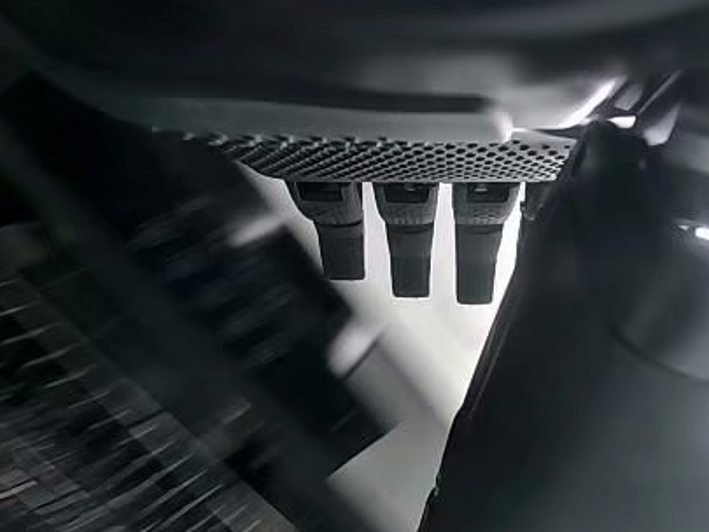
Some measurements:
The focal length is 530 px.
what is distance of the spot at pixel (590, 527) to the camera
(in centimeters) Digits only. 6.8
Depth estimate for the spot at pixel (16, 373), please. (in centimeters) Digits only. 40.1
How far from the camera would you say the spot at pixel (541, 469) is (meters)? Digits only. 0.070
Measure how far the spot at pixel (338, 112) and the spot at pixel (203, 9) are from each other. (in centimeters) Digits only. 1.6
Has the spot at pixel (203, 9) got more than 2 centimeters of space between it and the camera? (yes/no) yes
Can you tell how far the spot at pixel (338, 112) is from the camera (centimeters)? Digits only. 6.2
